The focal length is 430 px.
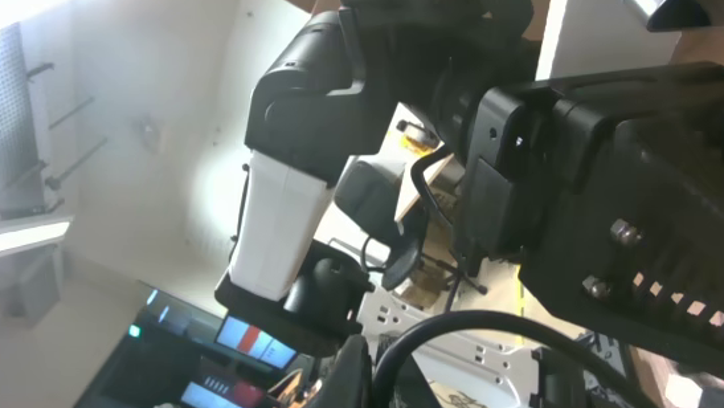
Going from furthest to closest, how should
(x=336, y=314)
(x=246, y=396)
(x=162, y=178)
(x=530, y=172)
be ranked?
(x=162, y=178)
(x=246, y=396)
(x=336, y=314)
(x=530, y=172)

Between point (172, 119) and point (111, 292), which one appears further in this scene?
point (111, 292)

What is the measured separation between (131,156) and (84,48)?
2.474 feet

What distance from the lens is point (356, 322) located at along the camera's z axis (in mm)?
405

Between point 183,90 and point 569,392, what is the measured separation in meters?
2.729

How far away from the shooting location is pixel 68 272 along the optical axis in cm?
368.2

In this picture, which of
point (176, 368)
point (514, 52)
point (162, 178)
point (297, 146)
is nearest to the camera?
point (514, 52)

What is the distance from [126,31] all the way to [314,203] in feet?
8.871

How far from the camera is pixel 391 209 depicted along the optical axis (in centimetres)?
259.4

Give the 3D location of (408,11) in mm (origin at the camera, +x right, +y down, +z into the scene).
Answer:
(20, -81, 179)

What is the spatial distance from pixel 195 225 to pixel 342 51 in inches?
132.78

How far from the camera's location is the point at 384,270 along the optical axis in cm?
274.8

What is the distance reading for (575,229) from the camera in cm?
11.6

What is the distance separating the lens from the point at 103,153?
3.005 meters

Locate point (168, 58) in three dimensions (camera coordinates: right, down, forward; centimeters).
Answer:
(-112.6, -84.7, 252.8)

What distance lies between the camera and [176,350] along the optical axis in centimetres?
370.9

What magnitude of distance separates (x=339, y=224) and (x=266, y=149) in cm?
290.2

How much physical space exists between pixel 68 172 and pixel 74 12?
1123 mm

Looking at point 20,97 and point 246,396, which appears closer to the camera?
point 246,396

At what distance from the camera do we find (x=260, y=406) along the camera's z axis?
214.6 cm

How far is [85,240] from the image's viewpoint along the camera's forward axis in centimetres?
350.4

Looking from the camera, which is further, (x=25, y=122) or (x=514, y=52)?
(x=25, y=122)

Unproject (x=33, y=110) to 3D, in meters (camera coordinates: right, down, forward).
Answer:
(-1.821, -0.519, 2.426)
